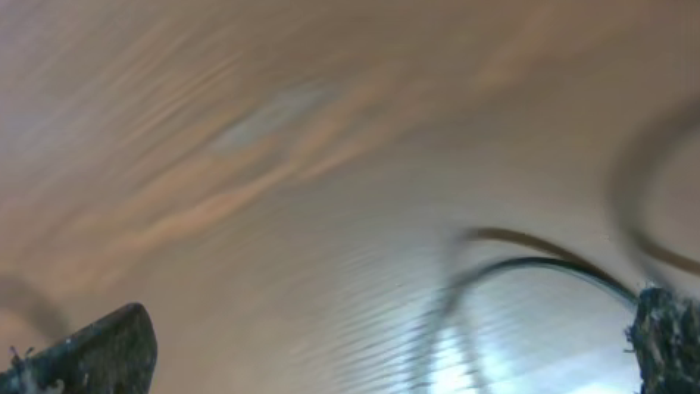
[request] Measure the straight-line distance from the point at (602,13) to the point at (219,372). Report lengths in millimetres.
[reply] 320 millimetres
[request] Tell me how far into the scene the point at (602,13) sits, measured from the camera. Report lengths in millimetres.
[reply] 221 millimetres
[request] How far does the camera sit from the point at (68,332) in millimetres?
[reply] 383 millimetres
[request] how far between the point at (297,387) and the point at (330,274)
Report lengths in millimetres.
[reply] 82 millimetres
[request] I'd like the distance from the camera to the point at (297,387). Report lengths in millimetres.
[reply] 317 millimetres
[request] Would you say the point at (468,177) lies more than 400 millimetres from where the camera is?
[reply] no
